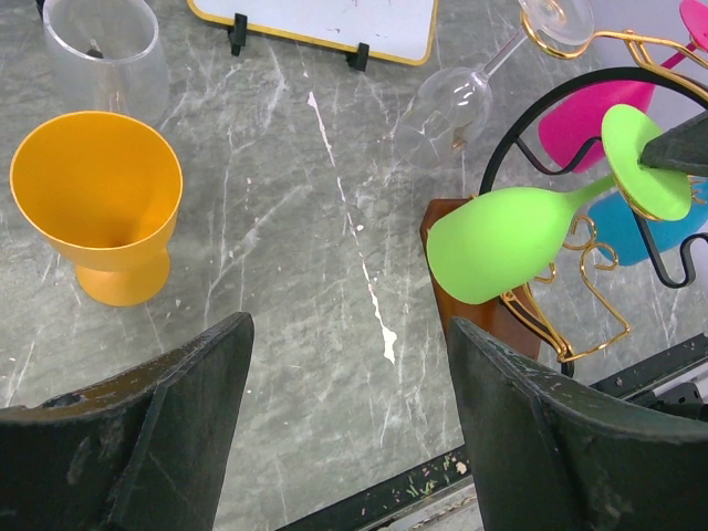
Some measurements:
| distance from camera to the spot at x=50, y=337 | 13.4 inches |
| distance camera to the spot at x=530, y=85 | 26.8 inches |
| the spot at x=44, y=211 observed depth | 9.8 inches |
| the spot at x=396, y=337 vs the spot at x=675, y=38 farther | The spot at x=675, y=38 |
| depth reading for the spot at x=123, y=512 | 2.8 inches |
